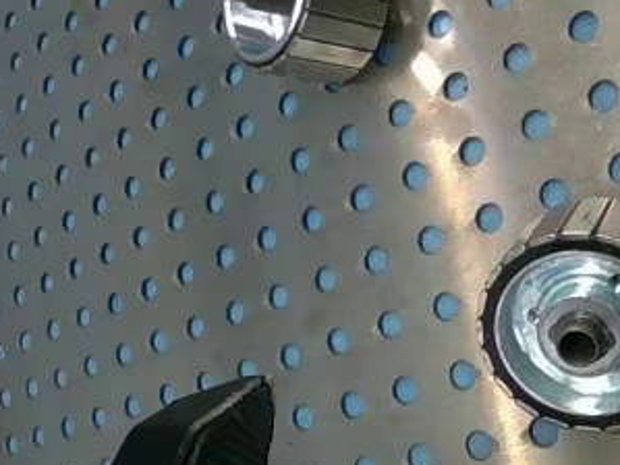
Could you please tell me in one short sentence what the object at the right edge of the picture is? It is a round, silver metal part with a hole in its centre and a segmented outer rim.
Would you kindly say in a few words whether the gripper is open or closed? Can't tell from this view
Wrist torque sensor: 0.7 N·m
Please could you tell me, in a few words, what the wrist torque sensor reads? 0.7 N·m
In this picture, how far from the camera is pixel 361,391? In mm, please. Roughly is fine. 194 millimeters
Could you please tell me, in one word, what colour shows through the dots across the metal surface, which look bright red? Blue
